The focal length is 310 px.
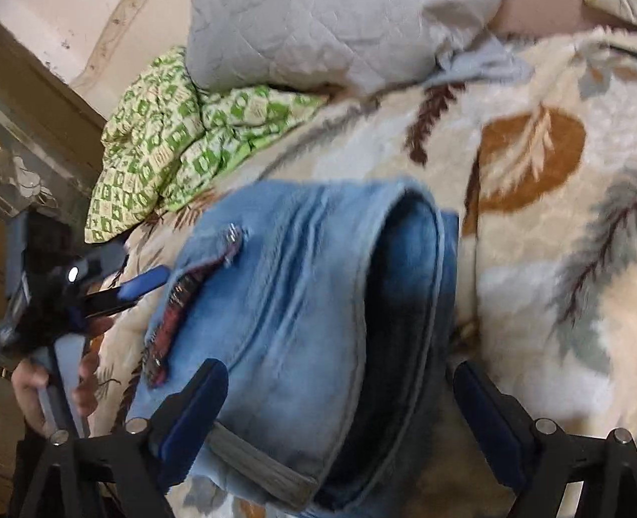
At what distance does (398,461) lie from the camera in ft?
0.398

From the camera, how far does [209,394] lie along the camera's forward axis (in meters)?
0.090

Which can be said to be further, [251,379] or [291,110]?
[291,110]

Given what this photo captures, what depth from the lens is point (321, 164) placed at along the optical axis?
0.328 meters

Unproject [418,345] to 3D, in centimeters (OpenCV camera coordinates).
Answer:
(4.8, 4.1, 13.8)

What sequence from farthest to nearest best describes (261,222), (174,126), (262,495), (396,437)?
(174,126)
(261,222)
(396,437)
(262,495)

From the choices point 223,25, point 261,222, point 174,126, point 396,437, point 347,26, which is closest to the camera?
point 396,437

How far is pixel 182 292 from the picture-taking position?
0.185 metres

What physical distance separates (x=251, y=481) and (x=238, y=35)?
51.1 cm

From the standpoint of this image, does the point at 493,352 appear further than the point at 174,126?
No

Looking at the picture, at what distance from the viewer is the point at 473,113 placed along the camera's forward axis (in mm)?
240

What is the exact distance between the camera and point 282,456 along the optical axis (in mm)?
105

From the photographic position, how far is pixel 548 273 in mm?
138

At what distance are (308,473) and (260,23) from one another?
48.0 centimetres

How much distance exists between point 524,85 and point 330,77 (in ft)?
0.773

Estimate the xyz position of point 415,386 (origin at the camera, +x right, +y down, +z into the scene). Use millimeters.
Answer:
(45, 59, 130)

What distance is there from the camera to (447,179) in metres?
0.224

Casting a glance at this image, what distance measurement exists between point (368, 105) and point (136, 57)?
102.4 centimetres

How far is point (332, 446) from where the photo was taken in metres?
0.101

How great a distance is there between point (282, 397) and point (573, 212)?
206 millimetres

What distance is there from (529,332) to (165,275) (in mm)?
288

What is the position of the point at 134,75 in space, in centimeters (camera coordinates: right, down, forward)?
(-71.9, -71.3, 87.1)

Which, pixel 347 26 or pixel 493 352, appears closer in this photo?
pixel 493 352
